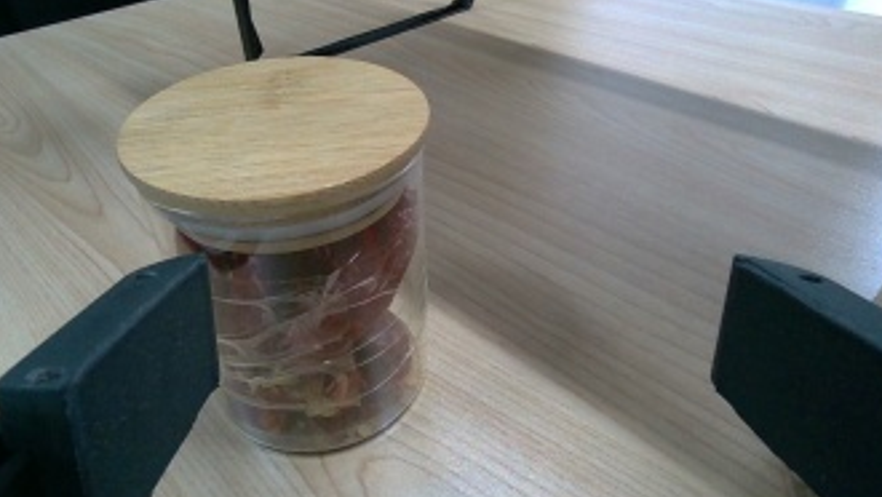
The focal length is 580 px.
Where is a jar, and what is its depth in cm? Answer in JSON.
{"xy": [271, 150], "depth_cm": 11.6}
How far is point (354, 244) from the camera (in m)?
0.119
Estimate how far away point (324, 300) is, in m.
0.123
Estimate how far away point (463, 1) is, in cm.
45.1
